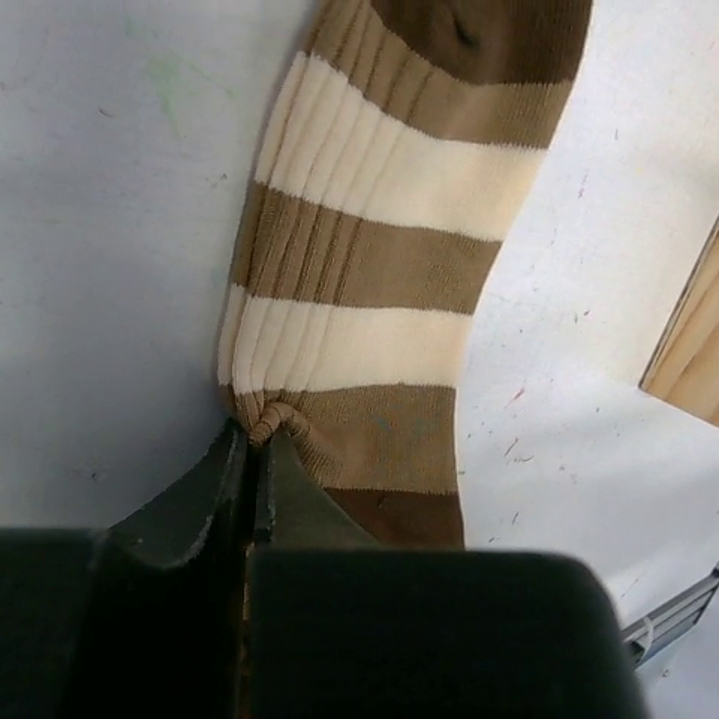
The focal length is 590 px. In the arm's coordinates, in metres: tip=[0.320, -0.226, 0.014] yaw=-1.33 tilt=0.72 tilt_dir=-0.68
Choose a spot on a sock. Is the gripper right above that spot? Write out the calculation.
Sock: at (415, 113)
Where the gripper would land: (246, 422)
Gap right in the image ≈ 0.042 m
Gap up in the image ≈ 0.074 m
Image right, in the arm's axes = (cos(yaw), sin(yaw)) = (cos(-1.33), sin(-1.33)) = (0.238, -0.971)
Image up, in the arm's axes = (-sin(yaw), cos(yaw)) = (0.971, 0.238)
Move = gap right × image right + gap up × image up = 0.042 × (0.238, -0.971) + 0.074 × (0.971, 0.238) = (0.082, -0.023) m
Goal = tip + move = (0.320, -0.226) + (0.082, -0.023) = (0.402, -0.249) m
Length of the move = √(0.082² + (-0.023)²) = 0.085 m
Lined up (within 0.02 m)? 0.085 ≥ 0.02, so no
